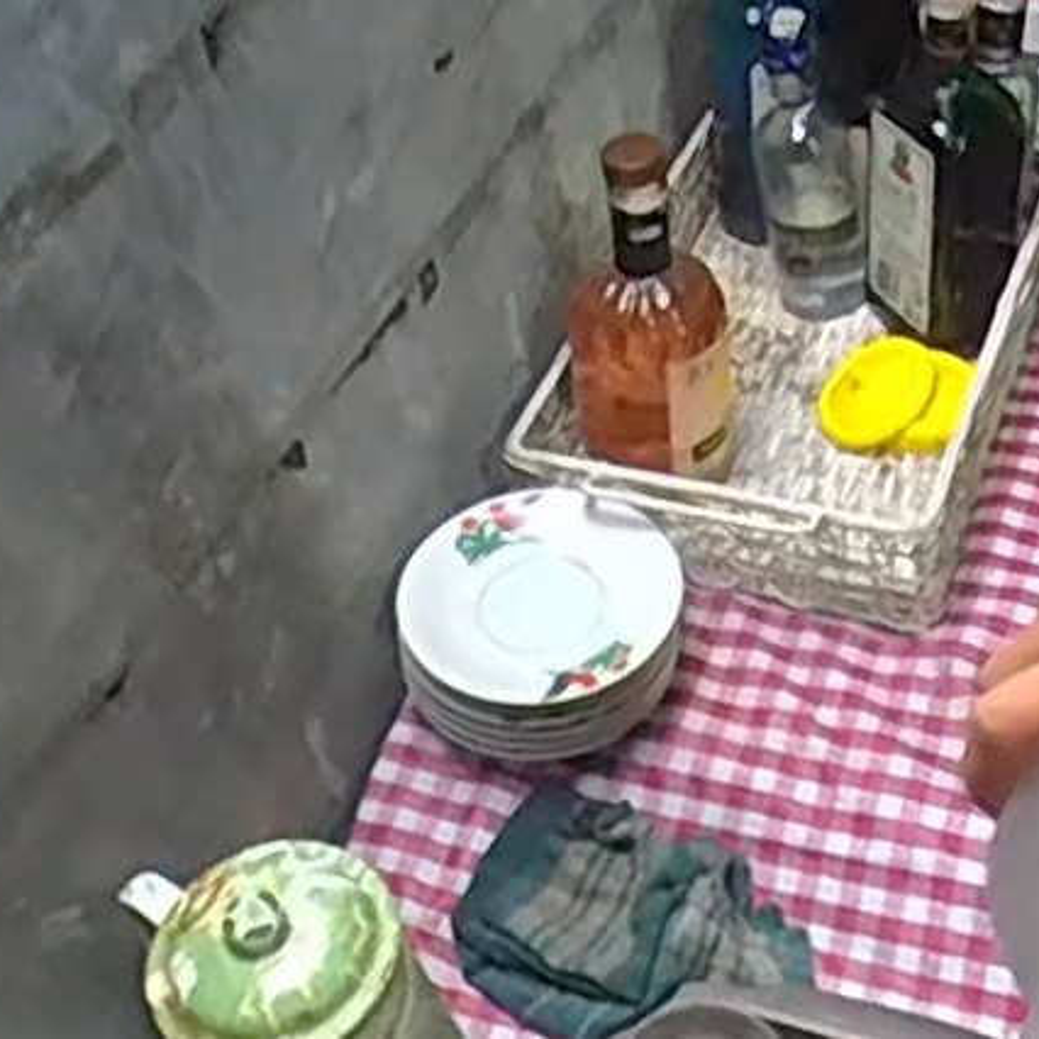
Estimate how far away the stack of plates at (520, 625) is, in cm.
90.2
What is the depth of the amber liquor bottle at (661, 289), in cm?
95.5
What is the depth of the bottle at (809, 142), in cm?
107.0
